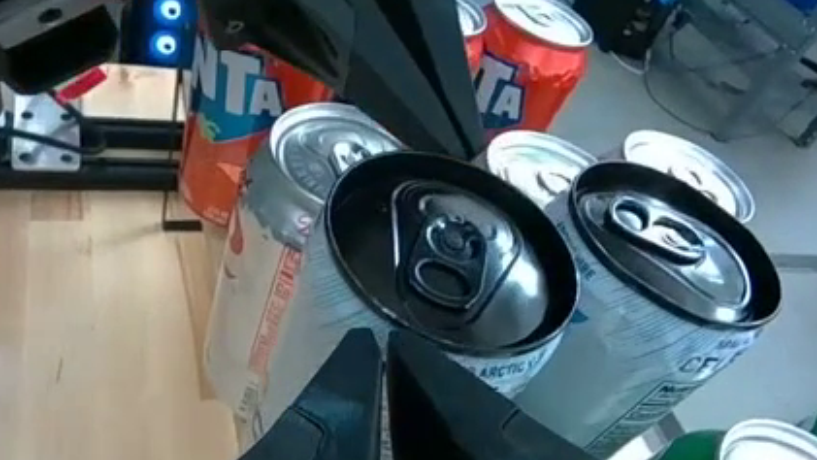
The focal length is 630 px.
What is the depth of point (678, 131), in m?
2.757
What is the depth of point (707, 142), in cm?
276.6
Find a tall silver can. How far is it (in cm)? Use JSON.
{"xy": [678, 305], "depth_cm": 13.3}
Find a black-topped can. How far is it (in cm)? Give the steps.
Position in the image: (437, 261)
Edge pixels: (299, 280), (548, 354)
Apparent size = √((548 − 299)² + (354 − 280)²) = 260 px
Actual size ≈ 5.2 cm
Depth = focal length × actual size / apparent size = 630 × 5.2 / 260 = 12.6 cm
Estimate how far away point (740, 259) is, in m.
0.150
